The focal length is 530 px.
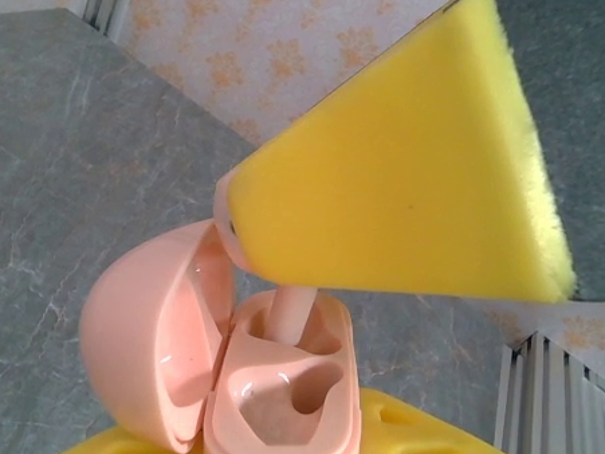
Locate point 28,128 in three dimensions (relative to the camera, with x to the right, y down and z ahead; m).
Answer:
(-0.259, -0.093, 0.485)

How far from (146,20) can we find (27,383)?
56.6 cm

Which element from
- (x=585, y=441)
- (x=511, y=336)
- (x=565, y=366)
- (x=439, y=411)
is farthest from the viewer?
(x=511, y=336)

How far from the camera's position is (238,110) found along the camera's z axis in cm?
72.7

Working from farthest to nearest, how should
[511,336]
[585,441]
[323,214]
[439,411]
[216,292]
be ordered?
[511,336], [585,441], [439,411], [216,292], [323,214]

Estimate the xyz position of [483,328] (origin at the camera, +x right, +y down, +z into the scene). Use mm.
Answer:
(213, 119, 631)

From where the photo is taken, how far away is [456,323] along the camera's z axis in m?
0.609

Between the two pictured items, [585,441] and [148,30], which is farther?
[148,30]

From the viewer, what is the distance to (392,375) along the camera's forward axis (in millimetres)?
492

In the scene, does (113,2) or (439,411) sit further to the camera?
(113,2)

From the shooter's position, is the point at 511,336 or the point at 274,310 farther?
the point at 511,336

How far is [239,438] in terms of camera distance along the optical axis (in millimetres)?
63

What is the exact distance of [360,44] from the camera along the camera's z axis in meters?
0.632

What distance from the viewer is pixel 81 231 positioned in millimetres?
427

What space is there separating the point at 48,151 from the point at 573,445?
59.5cm

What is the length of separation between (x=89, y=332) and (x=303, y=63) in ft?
2.107

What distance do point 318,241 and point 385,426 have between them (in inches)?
1.17

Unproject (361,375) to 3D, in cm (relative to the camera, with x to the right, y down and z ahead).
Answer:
(5.2, 13.2, 47.2)

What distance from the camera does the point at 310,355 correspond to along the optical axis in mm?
79

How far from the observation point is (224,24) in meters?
0.688

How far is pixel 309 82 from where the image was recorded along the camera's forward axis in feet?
2.212

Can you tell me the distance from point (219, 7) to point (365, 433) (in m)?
0.694

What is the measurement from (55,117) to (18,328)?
0.256 m
